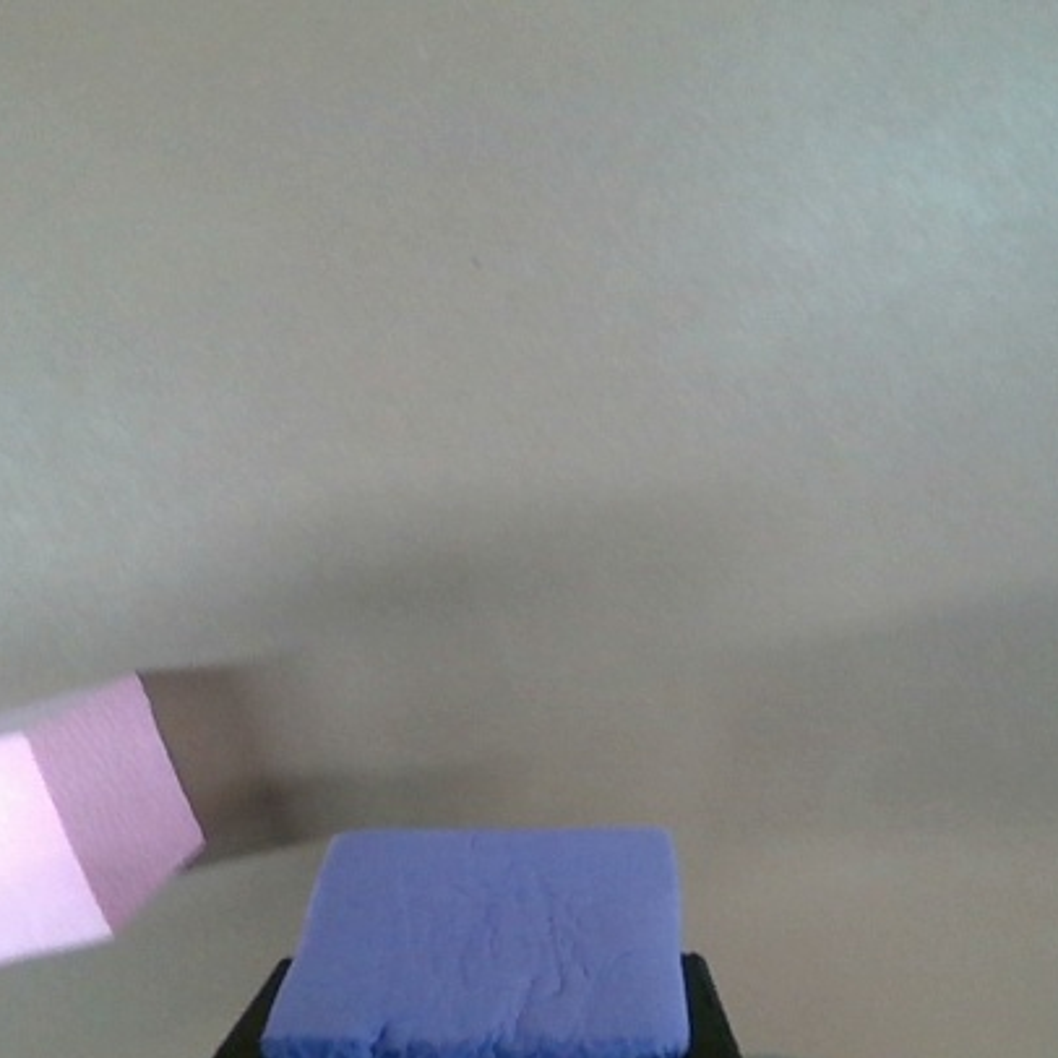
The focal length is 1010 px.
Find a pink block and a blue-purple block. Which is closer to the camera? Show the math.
Pink block: pixel (16, 835), depth ≈ 26.3 cm
Blue-purple block: pixel (475, 1043), depth ≈ 12.3 cm
Comparison: 12.3 < 26.3
Closer to the camera: blue-purple block
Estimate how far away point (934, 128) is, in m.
0.257
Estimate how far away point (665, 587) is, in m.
0.291
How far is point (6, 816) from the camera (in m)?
0.262
